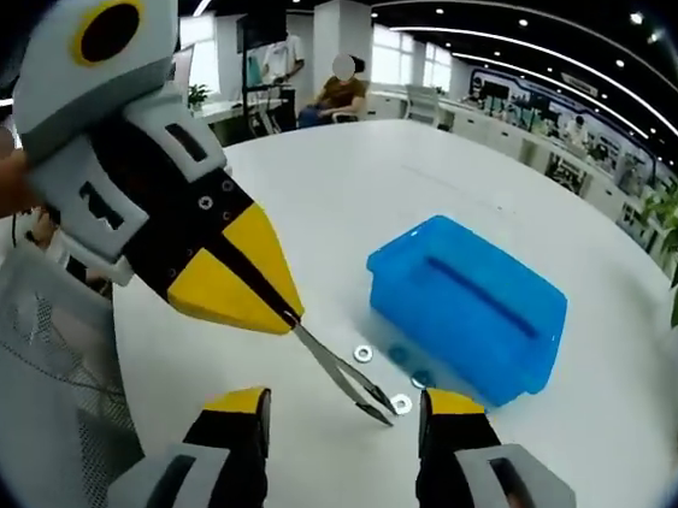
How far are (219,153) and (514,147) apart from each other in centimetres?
250.5

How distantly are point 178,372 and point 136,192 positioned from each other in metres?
0.17

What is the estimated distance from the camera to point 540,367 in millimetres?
128

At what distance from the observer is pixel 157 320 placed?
201mm

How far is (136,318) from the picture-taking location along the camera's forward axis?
0.655 feet

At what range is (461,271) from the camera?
0.25 m

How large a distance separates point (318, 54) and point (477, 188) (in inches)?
160.21

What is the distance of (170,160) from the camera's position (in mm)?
78

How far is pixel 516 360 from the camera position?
0.17 meters

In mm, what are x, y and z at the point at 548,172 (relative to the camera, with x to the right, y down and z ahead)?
(3270, -1327, 2833)

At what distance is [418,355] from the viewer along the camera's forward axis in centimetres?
18.9

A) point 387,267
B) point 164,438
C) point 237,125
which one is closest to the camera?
point 164,438

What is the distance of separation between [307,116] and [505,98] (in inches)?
135.89

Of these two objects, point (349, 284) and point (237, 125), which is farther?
point (237, 125)

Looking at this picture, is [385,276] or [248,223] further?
[385,276]

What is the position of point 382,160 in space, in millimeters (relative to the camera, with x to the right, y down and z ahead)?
(96, -209, 536)

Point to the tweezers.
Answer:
(337,373)

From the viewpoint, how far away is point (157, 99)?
7.6 cm
